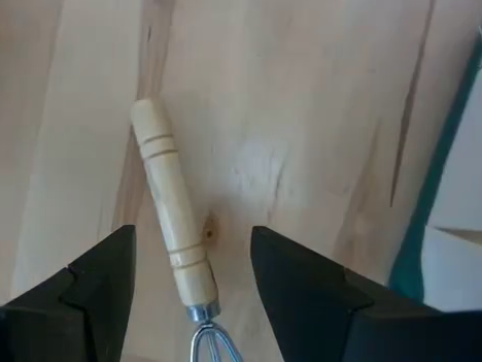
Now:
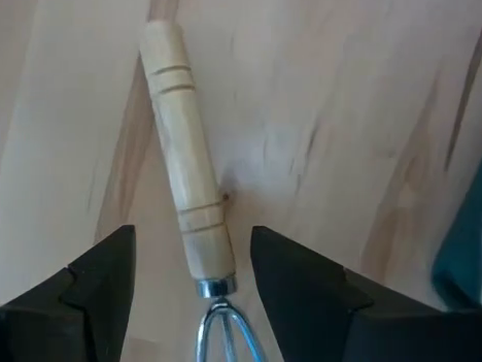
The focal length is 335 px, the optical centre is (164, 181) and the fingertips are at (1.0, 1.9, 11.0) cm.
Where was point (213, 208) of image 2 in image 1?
[196, 248]
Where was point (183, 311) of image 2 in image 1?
[177, 330]
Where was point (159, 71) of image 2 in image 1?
[147, 140]
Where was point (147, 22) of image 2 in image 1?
[136, 100]
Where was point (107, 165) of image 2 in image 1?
[109, 212]
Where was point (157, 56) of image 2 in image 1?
[145, 128]
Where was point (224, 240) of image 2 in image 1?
[207, 274]
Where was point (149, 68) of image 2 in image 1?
[140, 138]
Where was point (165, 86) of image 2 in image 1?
[153, 152]
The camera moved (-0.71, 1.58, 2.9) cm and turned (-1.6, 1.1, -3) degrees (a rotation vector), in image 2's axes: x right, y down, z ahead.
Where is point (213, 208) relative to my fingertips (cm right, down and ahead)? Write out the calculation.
Match in image 1: (196, 248)
Lens distortion: small
Corrected for the turn = (196, 248) rotated by (1.6, -1.1, 3) degrees = (186, 240)
Disparity in y = 240 - 208 = 32 px
Pixels from centre = 240 - 181 = 59 px
Depth = (focal length * move down - pixels from centre * move ahead) / disparity = (335 * 1.58 - 59 * 2.9) / 32 = (529.3 - 171.1) / 32 = 358.2 / 32 = 11.2 cm
Right of the camera = (x - centre x) * depth / focal length = (213 - 164) * 11.2 / 335 = 1.6 cm
Down from the camera = (y - centre y) * depth / focal length = (208 - 181) * 11.2 / 335 = 0.9 cm
From the fingertips = (right, down, depth) - fingertips = (1.6, 0.9, 11.2) - (1.0, 1.9, 11.0) = (0.6, -1.0, 0.2) cm
Between the fingers? maybe
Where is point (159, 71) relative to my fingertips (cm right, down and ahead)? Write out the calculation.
Match in image 1: (147, 140)
Lens distortion: small
Corrected for the turn = (147, 140) rotated by (1.6, -1.1, 3) degrees = (143, 129)
Disparity in y = 129 - 71 = 58 px
Pixels from centre = 129 - 181 = -52 px
Depth = (focal length * move down - pixels from centre * move ahead) / disparity = (335 * 1.58 - (-52) * 2.9) / 58 = (529.3 - (-150.8)) / 58 = 680.1 / 58 = 11.7 cm
Right of the camera = (x - centre x) * depth / focal length = (159 - 164) * 11.7 / 335 = -0.2 cm
Down from the camera = (y - centre y) * depth / focal length = (71 - 181) * 11.7 / 335 = -3.8 cm
From the fingertips = (right, down, depth) - fingertips = (-0.2, -3.8, 11.7) - (1.0, 1.9, 11.0) = (-1.2, -5.7, 0.7) cm
Between the fingers? no
